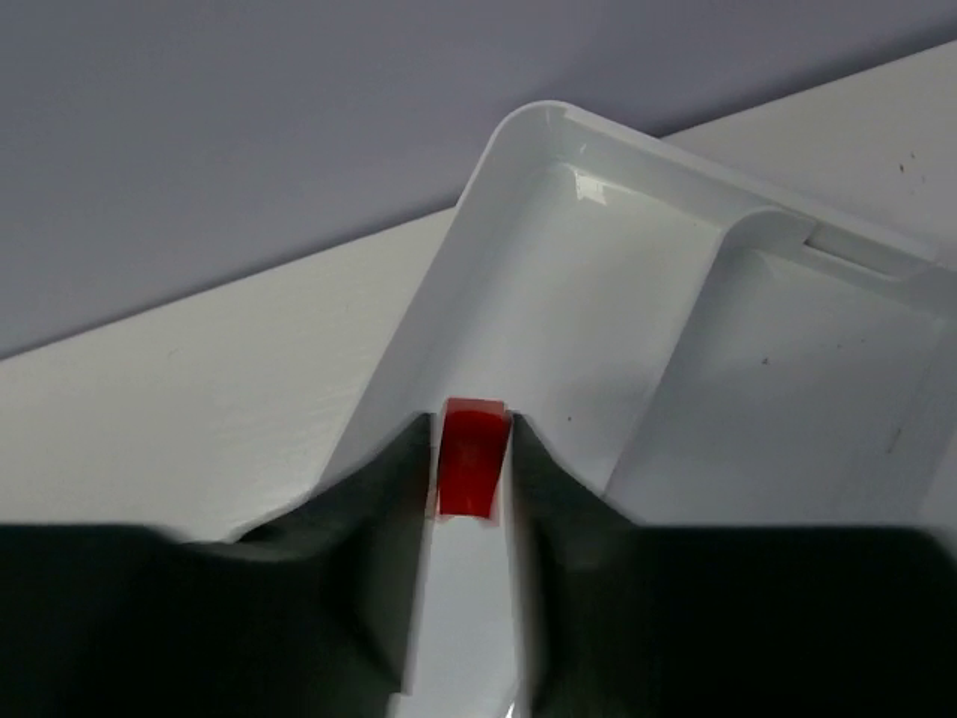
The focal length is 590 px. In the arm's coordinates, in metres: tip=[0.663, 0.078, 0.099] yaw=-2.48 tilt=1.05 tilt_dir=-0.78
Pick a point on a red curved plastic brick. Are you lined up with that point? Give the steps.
Red curved plastic brick: pixel (476, 427)
Where the gripper would land, going straight down: (468, 429)
Offset right in the picture ≈ 0.004 m
Offset up in the picture ≈ 0.000 m
Picture right, in the arm's axes = (cos(yaw), sin(yaw)) = (cos(-2.48), sin(-2.48)) = (-0.789, -0.614)
Picture up, in the arm's axes = (-sin(yaw), cos(yaw)) = (0.614, -0.789)
Move = offset right × picture right + offset up × picture up = 0.004 × (-0.789, -0.614) + 0.000 × (0.614, -0.789) = (-0.003, -0.002) m
New position = tip + move = (0.663, 0.078) + (-0.003, -0.002) = (0.660, 0.076) m
Distance to move = √((-0.003)² + (-0.002)²) = 0.004 m
Lined up (within 0.02 m)? 0.004 < 0.02, so yes
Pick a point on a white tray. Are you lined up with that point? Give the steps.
White tray: pixel (802, 404)
Where the gripper would land, going straight down: (468, 429)
Offset right in the picture ≈ 0.098 m
Offset up in the picture ≈ 0.010 m
Picture right, in the arm's axes = (cos(yaw), sin(yaw)) = (cos(-2.48), sin(-2.48)) = (-0.789, -0.614)
Picture up, in the arm's axes = (-sin(yaw), cos(yaw)) = (0.614, -0.789)
Move = offset right × picture right + offset up × picture up = 0.098 × (-0.789, -0.614) + 0.010 × (0.614, -0.789) = (-0.071, -0.068) m
New position = tip + move = (0.663, 0.078) + (-0.071, -0.068) = (0.592, 0.010) m
Distance to move = √((-0.071)² + (-0.068)²) = 0.098 m
Lined up (within 0.02 m)? 0.098 ≥ 0.02, so no
